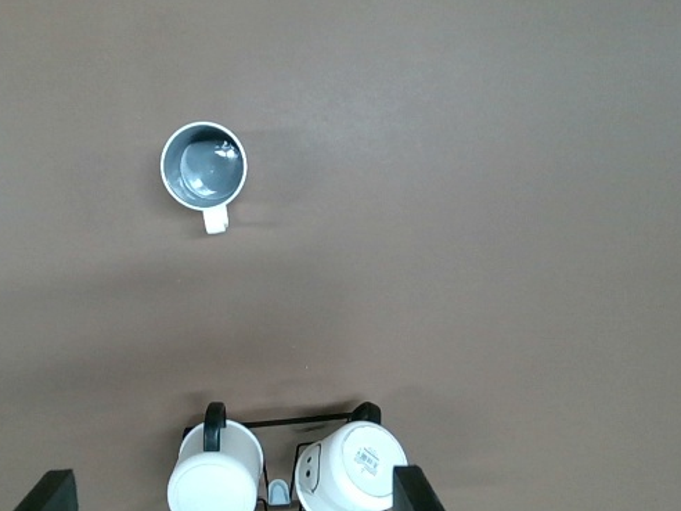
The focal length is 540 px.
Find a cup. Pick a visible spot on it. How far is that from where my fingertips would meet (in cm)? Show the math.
Where the fingertips would meet: pixel (235, 476), depth: about 16.4 cm
Cup: pixel (345, 470), depth: about 49.7 cm
Forward = object depth - fingertip depth = 49.7 - 16.4 = 33.3 cm
Right of the fingertips: about 8.0 cm
Down from the fingertips: about 11.5 cm
Straight-line distance = sqrt(forward^2 + right^2 + down^2) = sqrt(33.3^2 + 8.0^2 + 11.5^2) = 36.1 cm
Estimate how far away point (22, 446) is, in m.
0.670
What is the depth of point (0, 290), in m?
0.630
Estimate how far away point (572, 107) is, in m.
0.586
